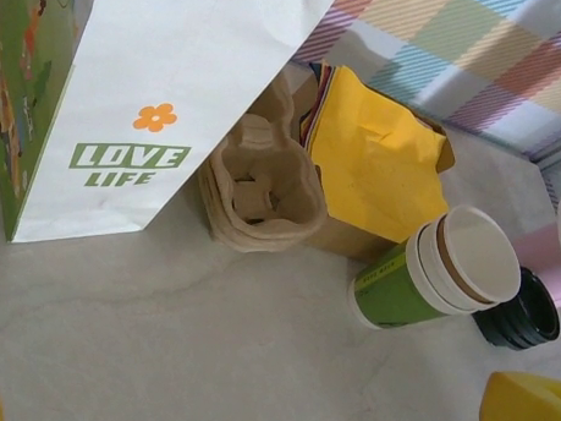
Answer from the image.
I want to know how far point (496, 14) is from the camera. In inches, please.
Looking through the camera, point (496, 14) is about 25.3 inches away.
What is the distance between the camera and point (71, 152)? In inches, please.
The camera sees point (71, 152) at a depth of 10.5 inches.
Which sits further from the lens, point (124, 320) or point (397, 143)?
Of point (397, 143) and point (124, 320), the one with the larger depth is point (397, 143).
How far is point (81, 223) from where the picture was taken? In inches, please.
In this image, the depth of point (81, 223) is roughly 13.9 inches.
Find the depth of point (302, 122). In inches, please.
Point (302, 122) appears at a camera distance of 21.8 inches.
